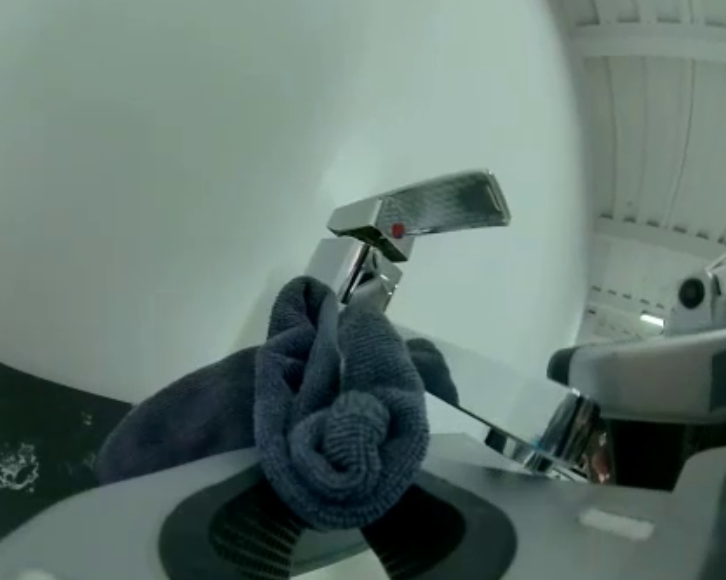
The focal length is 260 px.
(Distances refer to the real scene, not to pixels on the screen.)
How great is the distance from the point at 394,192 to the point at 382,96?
0.171 m

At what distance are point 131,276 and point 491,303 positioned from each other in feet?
1.646

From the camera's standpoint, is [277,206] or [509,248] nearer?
[277,206]

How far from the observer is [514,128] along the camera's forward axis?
17.67 inches

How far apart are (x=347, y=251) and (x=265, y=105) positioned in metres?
0.128

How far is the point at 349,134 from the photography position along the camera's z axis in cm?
21.1

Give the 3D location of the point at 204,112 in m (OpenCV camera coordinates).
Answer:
(-0.094, -0.115, 0.132)

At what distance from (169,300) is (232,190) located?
0.268 ft

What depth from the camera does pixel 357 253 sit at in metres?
0.132

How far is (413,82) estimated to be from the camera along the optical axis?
25.5cm

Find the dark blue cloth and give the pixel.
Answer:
(338,415)

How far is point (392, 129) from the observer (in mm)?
245

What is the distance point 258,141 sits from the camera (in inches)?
6.31

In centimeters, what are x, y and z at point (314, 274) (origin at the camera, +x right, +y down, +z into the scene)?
(-2.6, -0.9, 14.2)

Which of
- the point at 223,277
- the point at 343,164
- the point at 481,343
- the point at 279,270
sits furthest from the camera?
the point at 481,343

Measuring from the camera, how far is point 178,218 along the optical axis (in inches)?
5.27

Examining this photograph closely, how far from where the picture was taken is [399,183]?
265mm

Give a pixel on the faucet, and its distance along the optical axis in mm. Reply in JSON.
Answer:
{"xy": [420, 211], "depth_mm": 132}

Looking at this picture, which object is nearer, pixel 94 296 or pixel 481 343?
pixel 94 296
